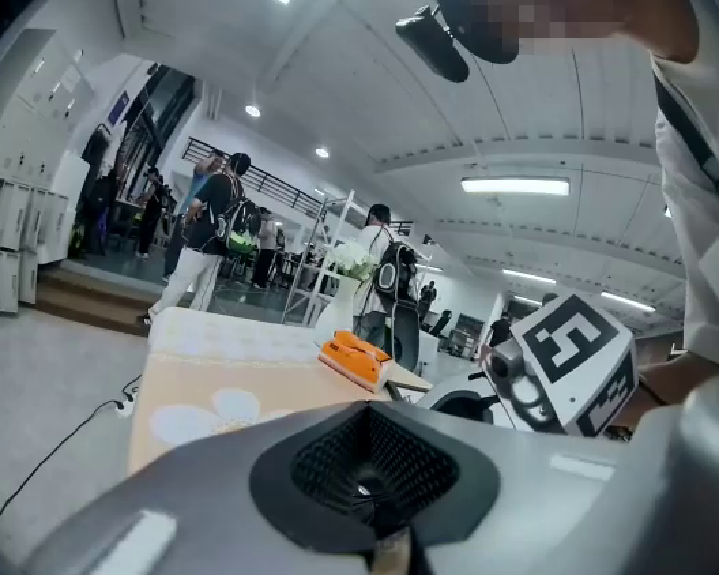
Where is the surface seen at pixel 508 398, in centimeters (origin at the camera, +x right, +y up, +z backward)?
(11.0, -8.1, -11.7)

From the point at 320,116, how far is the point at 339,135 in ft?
1.231

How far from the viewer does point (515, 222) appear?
9.782 feet

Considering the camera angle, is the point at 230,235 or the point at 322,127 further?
the point at 322,127

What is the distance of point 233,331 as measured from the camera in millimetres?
417

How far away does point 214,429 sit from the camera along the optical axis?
0.165m

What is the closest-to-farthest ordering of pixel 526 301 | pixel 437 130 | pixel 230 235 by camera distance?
pixel 230 235 < pixel 437 130 < pixel 526 301

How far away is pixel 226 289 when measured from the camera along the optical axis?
2760 millimetres

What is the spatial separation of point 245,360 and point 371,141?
3.148 m

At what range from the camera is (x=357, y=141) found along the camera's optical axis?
2.651m

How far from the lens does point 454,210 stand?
356.8 centimetres

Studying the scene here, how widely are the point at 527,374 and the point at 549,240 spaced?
13.466 ft

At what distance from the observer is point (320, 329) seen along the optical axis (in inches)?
20.66

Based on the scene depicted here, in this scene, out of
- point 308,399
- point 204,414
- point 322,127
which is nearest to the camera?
point 204,414

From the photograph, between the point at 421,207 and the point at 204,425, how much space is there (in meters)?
4.405

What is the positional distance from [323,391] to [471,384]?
25.5cm

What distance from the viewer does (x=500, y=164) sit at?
6.457ft

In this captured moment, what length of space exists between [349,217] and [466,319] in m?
3.736

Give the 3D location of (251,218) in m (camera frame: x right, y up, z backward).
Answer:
(-0.862, 0.557, -1.508)

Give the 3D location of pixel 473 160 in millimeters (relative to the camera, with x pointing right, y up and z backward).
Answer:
(1245, 1442, -1917)

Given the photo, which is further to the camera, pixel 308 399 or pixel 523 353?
pixel 308 399

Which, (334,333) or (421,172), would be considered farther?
(421,172)

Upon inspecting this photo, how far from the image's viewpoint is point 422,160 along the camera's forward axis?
93.90 inches
